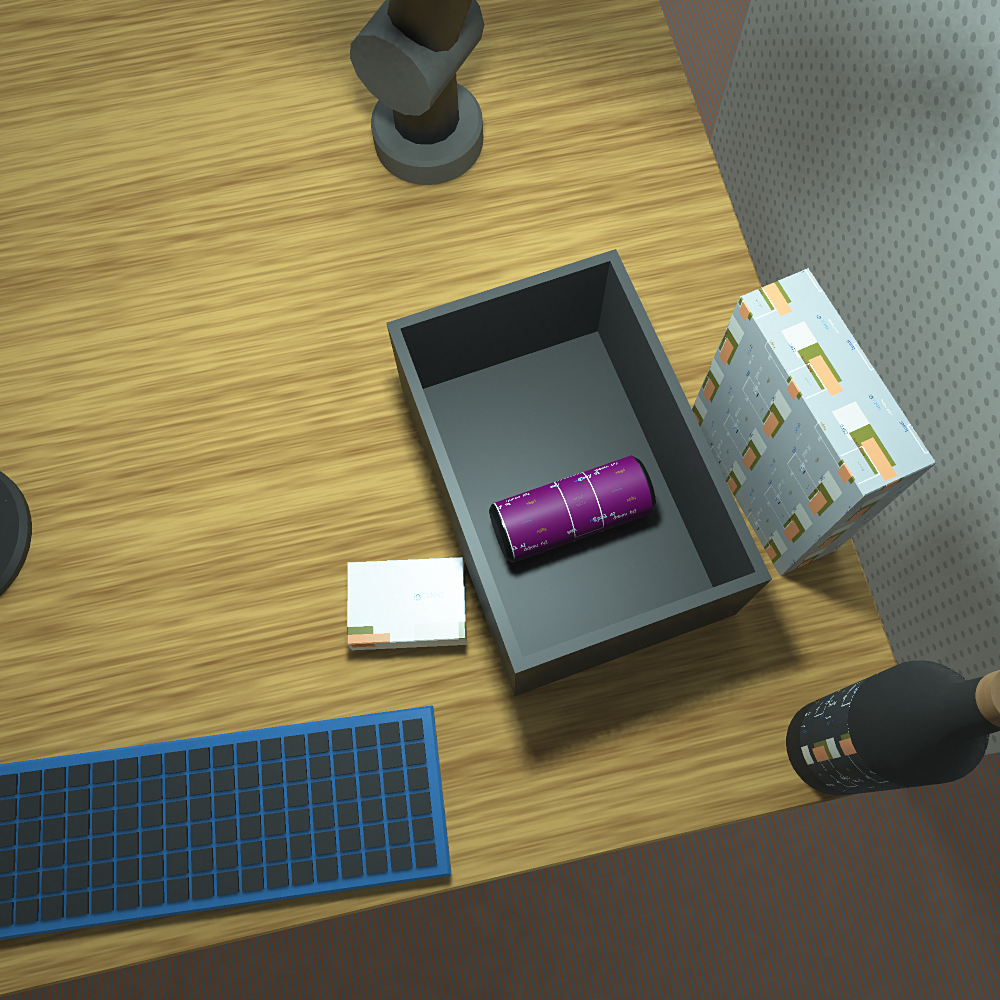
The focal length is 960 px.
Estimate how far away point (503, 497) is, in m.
0.846
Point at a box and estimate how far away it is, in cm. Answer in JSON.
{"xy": [406, 603], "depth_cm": 79.0}
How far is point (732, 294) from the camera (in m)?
0.915
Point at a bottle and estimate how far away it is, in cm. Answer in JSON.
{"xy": [895, 730], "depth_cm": 58.0}
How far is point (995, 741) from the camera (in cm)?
129.4
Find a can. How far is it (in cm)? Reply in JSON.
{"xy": [572, 508], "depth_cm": 78.7}
